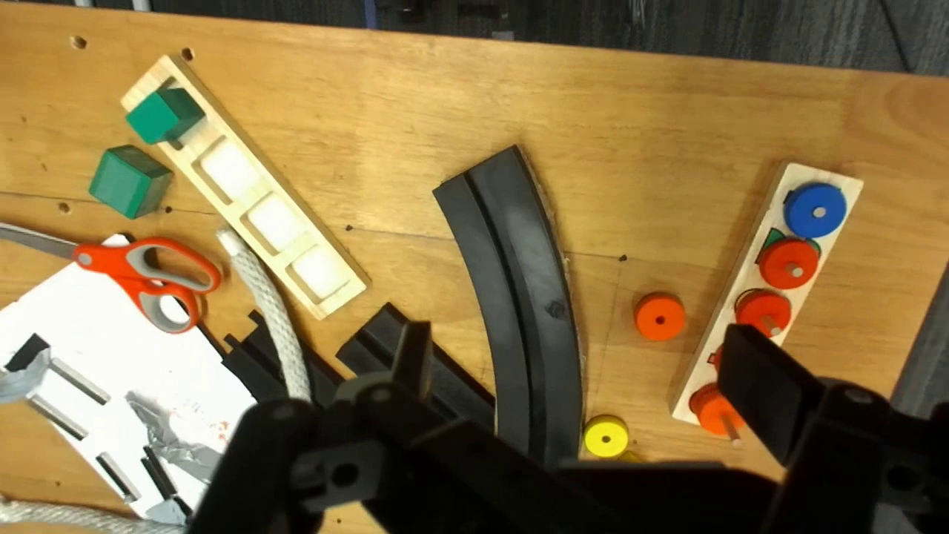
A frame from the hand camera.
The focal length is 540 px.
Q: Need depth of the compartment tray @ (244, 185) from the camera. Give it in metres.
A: 0.421 metres.
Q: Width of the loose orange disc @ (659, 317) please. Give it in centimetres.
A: 3.8 centimetres.
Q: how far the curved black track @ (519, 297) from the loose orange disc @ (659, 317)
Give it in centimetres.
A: 11.7 centimetres.
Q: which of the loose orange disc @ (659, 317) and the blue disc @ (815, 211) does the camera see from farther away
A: The loose orange disc.
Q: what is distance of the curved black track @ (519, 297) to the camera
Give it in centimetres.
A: 39.3 centimetres.
